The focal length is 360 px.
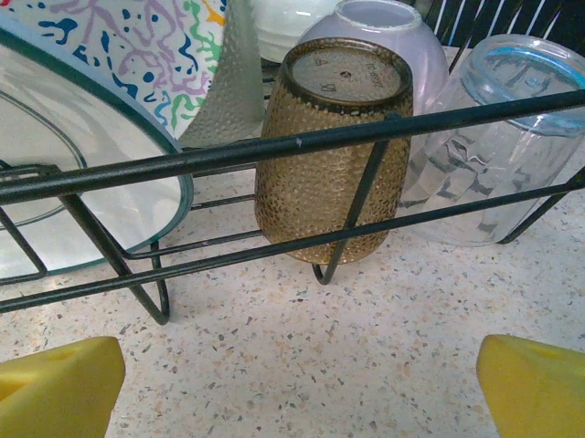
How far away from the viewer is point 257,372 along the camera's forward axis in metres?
0.16

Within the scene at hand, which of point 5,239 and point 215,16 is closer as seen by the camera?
point 215,16

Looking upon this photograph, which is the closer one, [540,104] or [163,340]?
[540,104]

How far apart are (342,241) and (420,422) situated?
8.4cm

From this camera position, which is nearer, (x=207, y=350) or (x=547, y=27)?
(x=207, y=350)

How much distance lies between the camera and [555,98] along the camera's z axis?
9.9 centimetres

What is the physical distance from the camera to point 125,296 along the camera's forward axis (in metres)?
0.18

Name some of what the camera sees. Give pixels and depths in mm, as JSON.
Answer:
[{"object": "translucent cup", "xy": [494, 137], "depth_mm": 145}, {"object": "small brown dimpled cup", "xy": [315, 190], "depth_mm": 138}]

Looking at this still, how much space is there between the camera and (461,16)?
14.77 inches

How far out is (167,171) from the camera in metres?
0.08

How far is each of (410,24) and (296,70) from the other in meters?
0.10

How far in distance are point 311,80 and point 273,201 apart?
5.1 cm

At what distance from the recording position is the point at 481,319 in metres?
0.18

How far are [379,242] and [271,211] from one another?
55 mm

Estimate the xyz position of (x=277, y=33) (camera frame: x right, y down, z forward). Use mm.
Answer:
(-13, -155, 290)

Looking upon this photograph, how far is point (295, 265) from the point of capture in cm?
20.0

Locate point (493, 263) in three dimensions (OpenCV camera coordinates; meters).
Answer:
(0.114, 0.023, 0.203)

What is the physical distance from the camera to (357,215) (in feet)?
0.43
